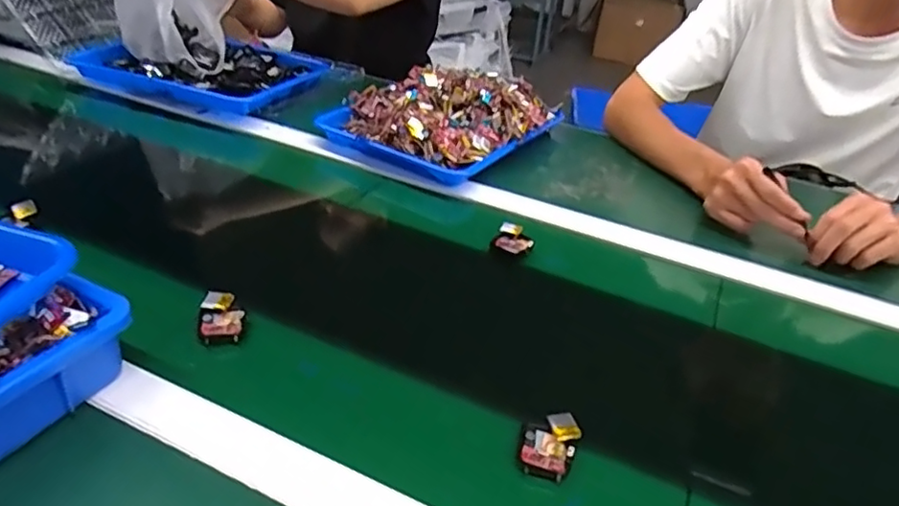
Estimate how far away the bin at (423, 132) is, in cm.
88.9
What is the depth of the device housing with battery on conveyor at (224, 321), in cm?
52.5
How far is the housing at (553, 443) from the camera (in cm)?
44.4
